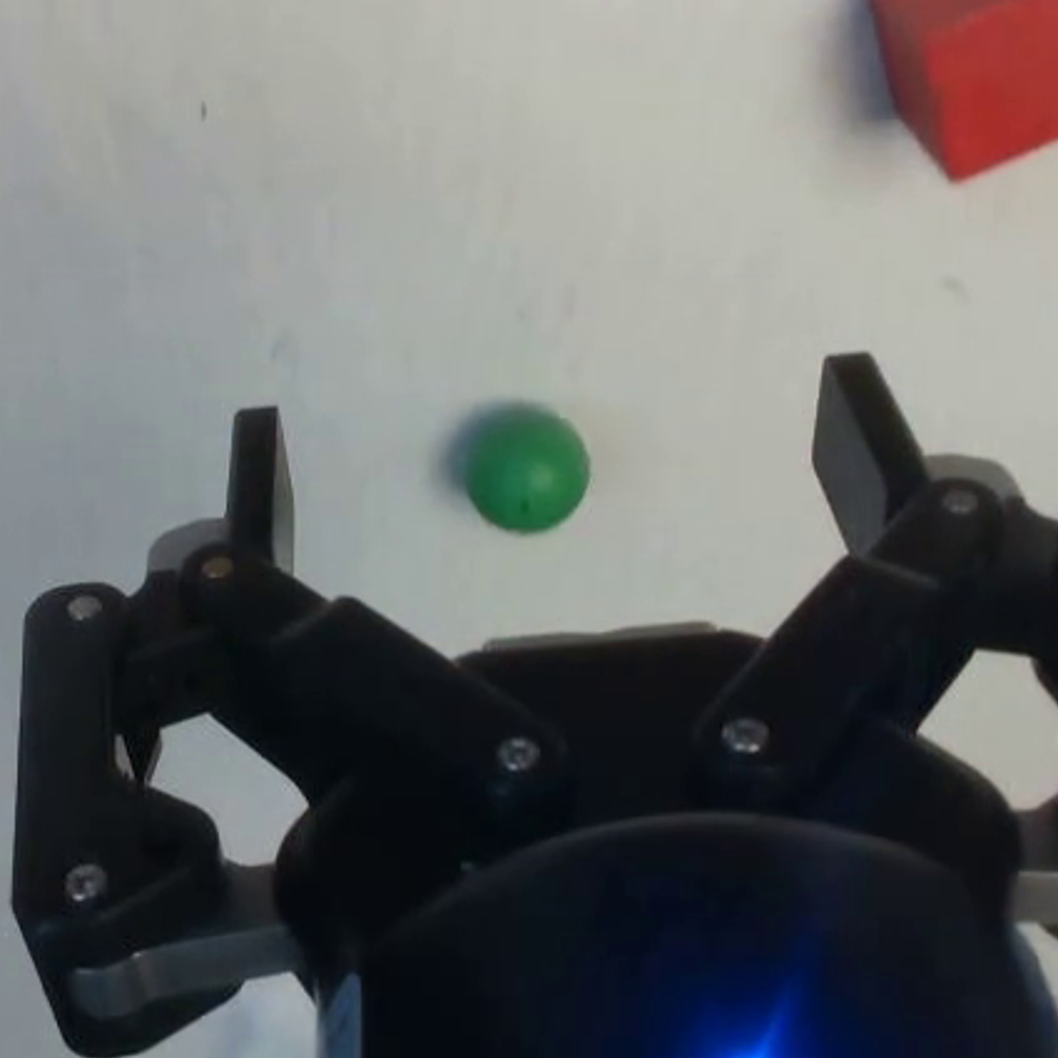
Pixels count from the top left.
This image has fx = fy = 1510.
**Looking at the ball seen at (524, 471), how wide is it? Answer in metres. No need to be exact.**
0.04 m.

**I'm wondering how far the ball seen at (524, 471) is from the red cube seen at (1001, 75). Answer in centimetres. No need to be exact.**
18 cm.

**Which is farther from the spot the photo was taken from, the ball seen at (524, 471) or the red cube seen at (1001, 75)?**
The ball.

